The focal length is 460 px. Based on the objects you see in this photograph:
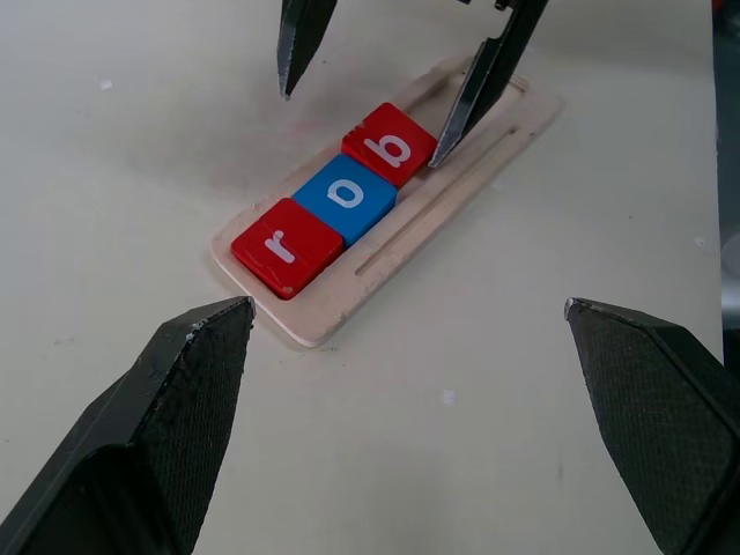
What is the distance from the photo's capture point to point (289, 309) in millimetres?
162

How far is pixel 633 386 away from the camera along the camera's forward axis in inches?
3.04

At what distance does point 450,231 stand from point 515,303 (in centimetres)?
3.8

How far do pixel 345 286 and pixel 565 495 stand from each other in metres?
0.10

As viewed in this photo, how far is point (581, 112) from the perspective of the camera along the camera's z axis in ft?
0.71

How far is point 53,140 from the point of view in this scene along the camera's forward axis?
19.1 cm

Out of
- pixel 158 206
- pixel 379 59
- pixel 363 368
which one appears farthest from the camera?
pixel 379 59

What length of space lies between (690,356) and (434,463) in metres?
0.09

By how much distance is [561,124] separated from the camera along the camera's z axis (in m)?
0.21

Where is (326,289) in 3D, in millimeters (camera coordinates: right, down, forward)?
(-15, 4, 166)

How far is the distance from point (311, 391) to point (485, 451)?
0.06m

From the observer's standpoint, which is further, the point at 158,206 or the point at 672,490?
the point at 158,206

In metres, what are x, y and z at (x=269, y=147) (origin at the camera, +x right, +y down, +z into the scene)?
(-0.043, -0.056, 0.197)

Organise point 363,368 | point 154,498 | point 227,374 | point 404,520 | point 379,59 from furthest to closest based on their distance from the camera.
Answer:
point 379,59 > point 363,368 > point 404,520 > point 227,374 > point 154,498

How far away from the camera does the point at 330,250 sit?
16.8 centimetres

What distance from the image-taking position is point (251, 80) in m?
0.21

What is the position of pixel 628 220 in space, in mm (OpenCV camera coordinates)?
(109, -24, 191)

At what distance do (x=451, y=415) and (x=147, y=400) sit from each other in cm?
11.1

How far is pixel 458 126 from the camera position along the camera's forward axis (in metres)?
0.18

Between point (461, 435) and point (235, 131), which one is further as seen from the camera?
point (235, 131)

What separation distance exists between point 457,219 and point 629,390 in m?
0.12

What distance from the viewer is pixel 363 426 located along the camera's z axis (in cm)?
14.9

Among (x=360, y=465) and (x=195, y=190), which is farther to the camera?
(x=195, y=190)
